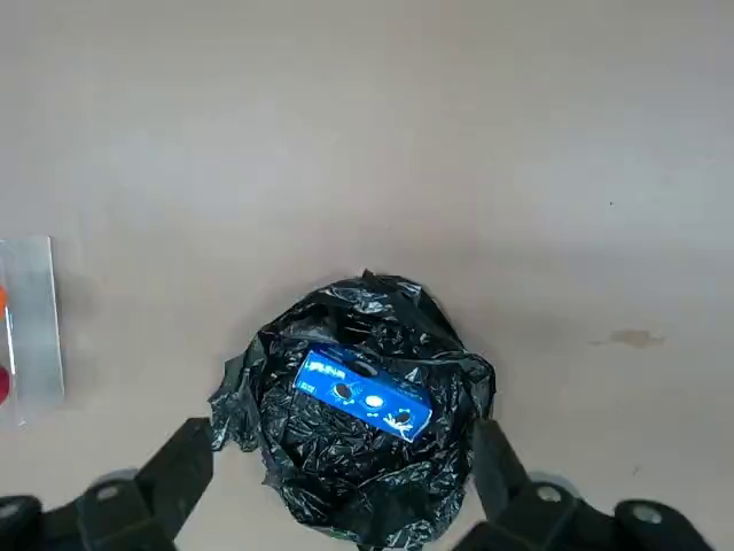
Tell me the distance from the camera to point (411, 148). I need it in m. Round it. Answer in JSON.
Answer:
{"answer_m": 0.58}
is point (462, 411) closer than 0.83 m to the camera
Answer in JSON.
Answer:
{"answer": true}
Roughly how far is point (193, 525) from point (145, 154) in the actual scene, in m? Round it. Answer in JSON.
Answer:
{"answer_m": 0.54}
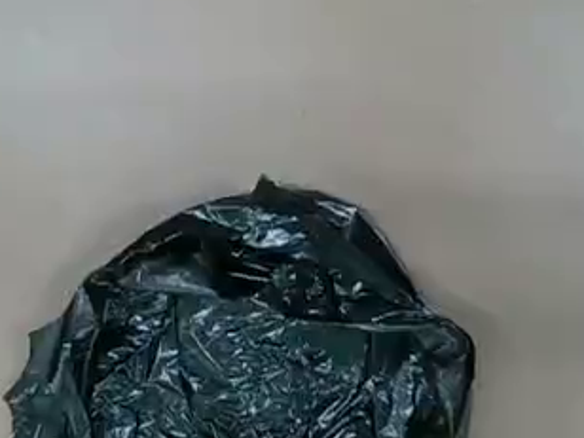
Tell me the distance from the camera to point (442, 219). I need it in m. Round it. Answer in JSON.
Answer:
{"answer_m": 0.61}
is point (484, 230) closer than 0.4 m to the camera
Answer in JSON.
Answer:
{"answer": false}
Roughly how far is point (442, 219) from point (86, 332) in the actual scene, in m? Round it. Answer in JSON.
Answer:
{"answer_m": 0.30}
